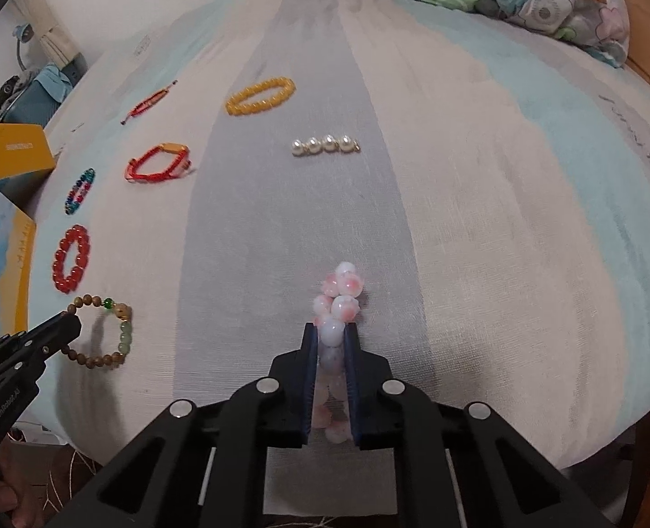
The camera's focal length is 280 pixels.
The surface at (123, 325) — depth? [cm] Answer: I'd estimate 16.0 cm.
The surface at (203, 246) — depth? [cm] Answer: I'd estimate 17.5 cm.
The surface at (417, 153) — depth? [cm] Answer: I'd estimate 17.9 cm.
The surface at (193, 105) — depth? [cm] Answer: I'd estimate 27.1 cm.
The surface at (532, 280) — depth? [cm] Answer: I'd estimate 13.0 cm.
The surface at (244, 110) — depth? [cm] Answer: I'd estimate 23.0 cm.
